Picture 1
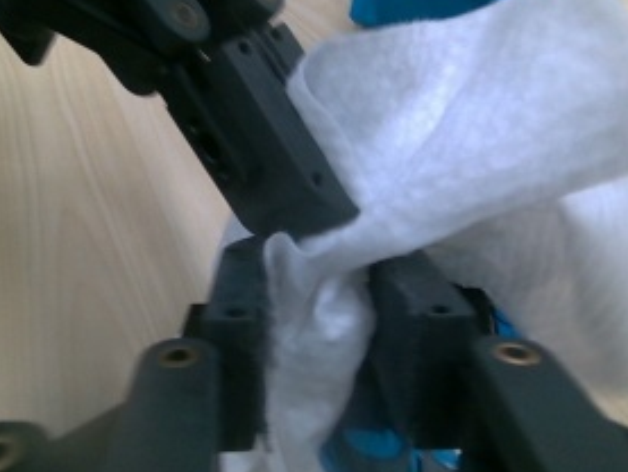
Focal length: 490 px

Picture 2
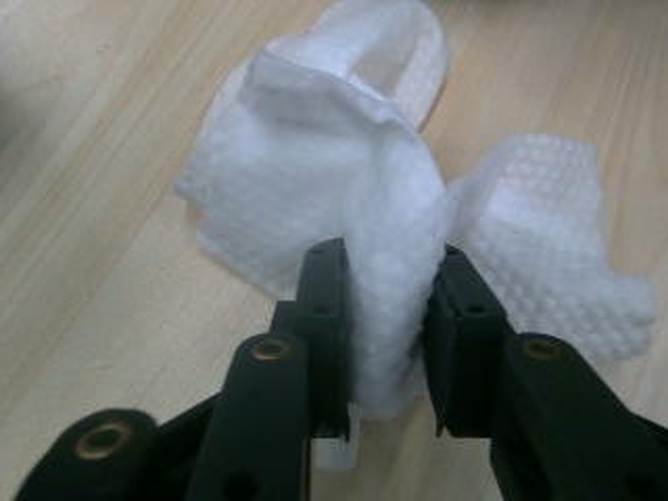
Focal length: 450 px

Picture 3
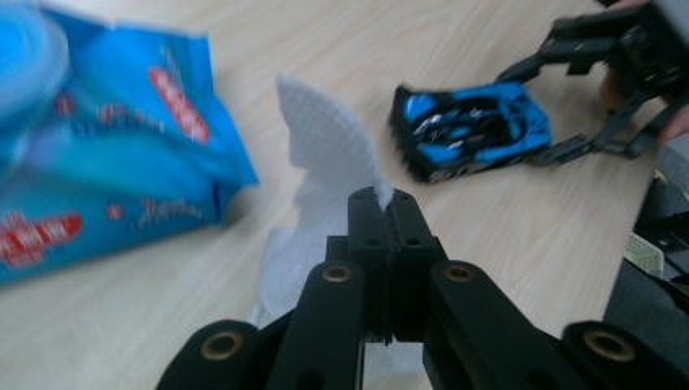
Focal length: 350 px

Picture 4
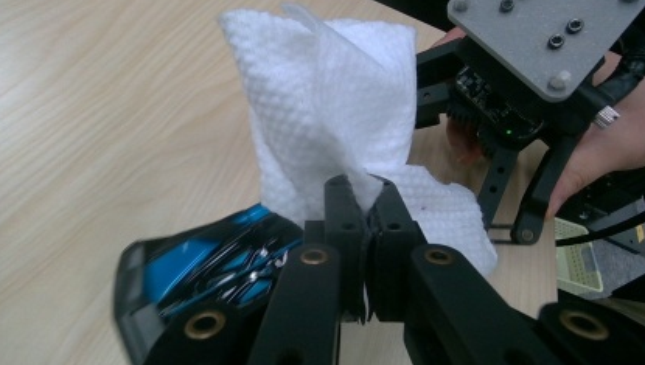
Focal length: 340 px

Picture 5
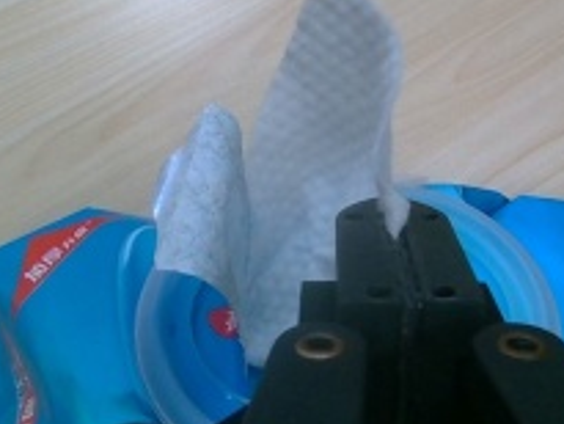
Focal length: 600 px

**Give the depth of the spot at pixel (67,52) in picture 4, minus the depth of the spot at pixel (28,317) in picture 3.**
5.5 cm

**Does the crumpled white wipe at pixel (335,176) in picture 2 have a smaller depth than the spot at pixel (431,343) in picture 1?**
No

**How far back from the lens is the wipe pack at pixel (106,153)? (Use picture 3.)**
Approximately 15.3 cm

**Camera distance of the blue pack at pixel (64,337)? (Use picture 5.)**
Approximately 15.1 cm

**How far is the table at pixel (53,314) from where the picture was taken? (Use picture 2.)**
Approximately 11.1 cm

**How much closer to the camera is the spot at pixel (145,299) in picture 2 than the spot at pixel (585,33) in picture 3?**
15.8 cm

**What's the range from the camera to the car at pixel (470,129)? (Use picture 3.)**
Approximately 25.0 cm

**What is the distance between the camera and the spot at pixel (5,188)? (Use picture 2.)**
Approximately 12.1 cm

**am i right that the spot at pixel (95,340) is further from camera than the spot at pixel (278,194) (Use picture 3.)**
No

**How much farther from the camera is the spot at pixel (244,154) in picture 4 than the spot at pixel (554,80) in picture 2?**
7.6 cm

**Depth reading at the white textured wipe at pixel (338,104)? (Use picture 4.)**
Approximately 9.3 cm

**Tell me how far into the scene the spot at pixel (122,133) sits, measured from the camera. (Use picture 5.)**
Approximately 26.5 cm

